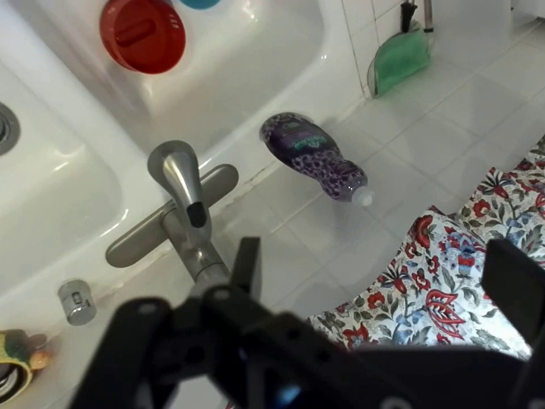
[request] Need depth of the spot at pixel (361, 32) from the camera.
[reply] The depth is 715 mm.
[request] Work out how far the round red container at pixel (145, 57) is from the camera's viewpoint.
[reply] I'd say 728 mm.
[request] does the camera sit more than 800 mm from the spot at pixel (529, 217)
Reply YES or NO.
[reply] NO
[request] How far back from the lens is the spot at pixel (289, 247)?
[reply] Around 676 mm.
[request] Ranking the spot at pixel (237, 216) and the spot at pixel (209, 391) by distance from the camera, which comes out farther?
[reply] The spot at pixel (237, 216), it's more distant.
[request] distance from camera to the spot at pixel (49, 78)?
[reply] Somewhere near 538 mm.
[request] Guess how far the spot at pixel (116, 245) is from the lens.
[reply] Around 706 mm.
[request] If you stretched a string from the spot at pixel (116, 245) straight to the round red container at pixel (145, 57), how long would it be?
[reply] It's about 323 mm.
